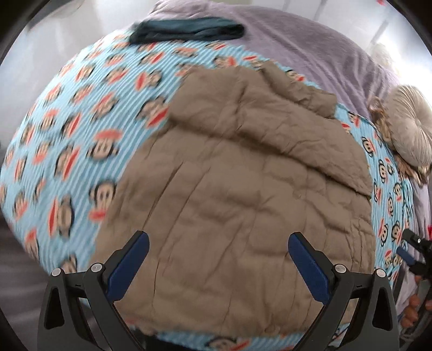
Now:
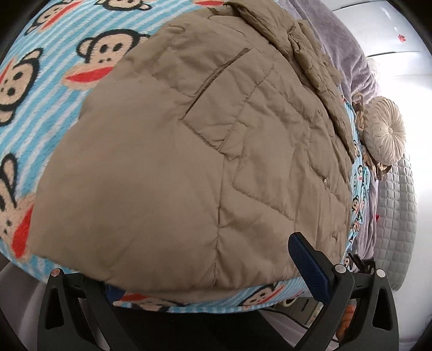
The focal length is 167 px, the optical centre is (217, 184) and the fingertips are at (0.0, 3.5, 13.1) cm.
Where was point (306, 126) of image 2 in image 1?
[247, 214]
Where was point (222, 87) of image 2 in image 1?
[155, 219]
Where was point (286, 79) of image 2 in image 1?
[217, 179]
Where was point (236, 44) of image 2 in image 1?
[164, 175]
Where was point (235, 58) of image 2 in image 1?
[164, 188]
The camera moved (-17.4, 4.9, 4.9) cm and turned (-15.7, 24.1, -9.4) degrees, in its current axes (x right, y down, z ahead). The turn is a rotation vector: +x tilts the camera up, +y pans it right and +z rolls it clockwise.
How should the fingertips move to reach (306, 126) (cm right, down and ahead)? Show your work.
In image 1: (247, 214)
Lens distortion: too large to triangulate
Depth by eye ≈ 18.3 cm
Right of the camera ≈ 11.5 cm
Down from the camera ≈ -7.4 cm
From the fingertips = (right, down, depth) − fingertips = (11.5, -7.4, 18.3) − (0.0, 3.5, 13.1) = (11.5, -10.9, 5.2) cm
Between the fingers? no
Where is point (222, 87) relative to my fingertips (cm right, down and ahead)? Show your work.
In image 1: (155, 219)
Lens distortion: significant, but it mostly cancels in the depth
Without the rotation = (155, 219) rotated by (15.7, -24.1, 9.4) degrees = (52, 155)
Parallax in x = 52 − 222 = -170 px
Pixels from centre = 52 − 217 = -165 px
Depth = (focal length × move right − pixels from centre × move ahead) / parallax = (167 × (-17.4) − (-165) × 4.9) / (-170) = (-2905.8 − (-808.5)) / (-170) = -2097.3 / (-170) = 12.3 cm
Right of the camera ≈ 0.4 cm
Down from the camera ≈ -8.1 cm
From the fingertips = (right, down, depth) − fingertips = (0.4, -8.1, 12.3) − (0.0, 3.5, 13.1) = (0.4, -11.6, -0.8) cm
Between the fingers? no
